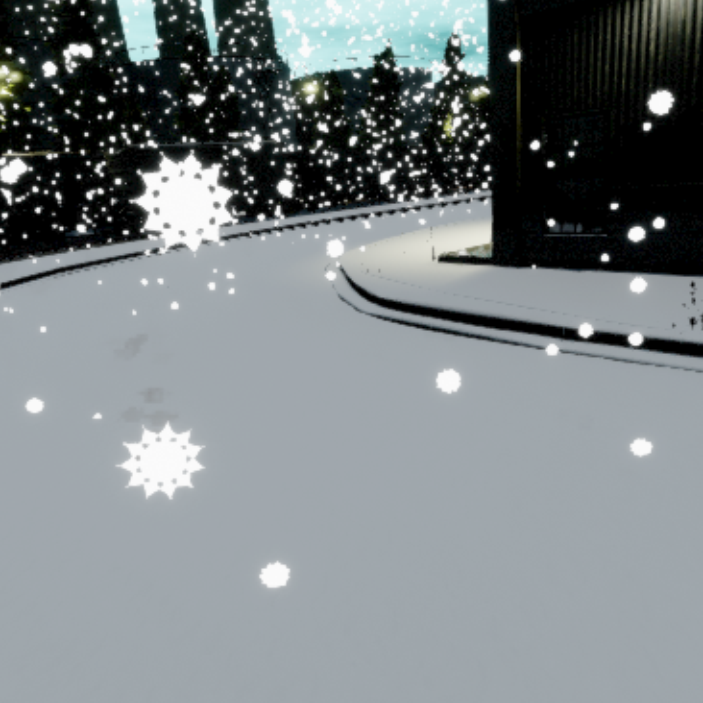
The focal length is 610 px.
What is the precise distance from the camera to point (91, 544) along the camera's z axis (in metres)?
4.88

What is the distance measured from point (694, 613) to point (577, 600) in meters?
0.65

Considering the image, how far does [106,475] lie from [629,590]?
477 cm

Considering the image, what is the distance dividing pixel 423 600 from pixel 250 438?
3.25m

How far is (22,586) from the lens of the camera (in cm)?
442

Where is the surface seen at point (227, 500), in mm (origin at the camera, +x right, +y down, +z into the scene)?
(-1078, 1310, 5365)

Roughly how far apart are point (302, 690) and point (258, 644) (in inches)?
18.7

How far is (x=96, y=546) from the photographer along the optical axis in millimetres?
4842

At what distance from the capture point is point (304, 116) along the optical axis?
7357cm

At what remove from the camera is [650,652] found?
10.6ft

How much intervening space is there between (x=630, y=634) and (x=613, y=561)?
706 mm

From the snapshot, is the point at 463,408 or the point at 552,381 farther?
the point at 552,381

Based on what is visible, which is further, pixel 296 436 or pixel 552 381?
pixel 552 381

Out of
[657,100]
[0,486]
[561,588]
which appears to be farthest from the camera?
[0,486]

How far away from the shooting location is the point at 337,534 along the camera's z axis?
15.3 feet

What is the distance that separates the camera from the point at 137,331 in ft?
41.1

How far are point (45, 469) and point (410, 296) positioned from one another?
737 centimetres

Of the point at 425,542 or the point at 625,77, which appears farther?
the point at 625,77

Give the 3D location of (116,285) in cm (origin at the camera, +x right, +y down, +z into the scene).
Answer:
(-732, -203, 1952)

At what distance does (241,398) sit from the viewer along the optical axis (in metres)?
7.94

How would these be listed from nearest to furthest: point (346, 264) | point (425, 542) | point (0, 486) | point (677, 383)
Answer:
point (425, 542)
point (0, 486)
point (677, 383)
point (346, 264)

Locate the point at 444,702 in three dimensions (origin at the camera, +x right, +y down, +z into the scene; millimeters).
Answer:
(479, 1802, 3076)

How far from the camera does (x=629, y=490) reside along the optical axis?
486 cm
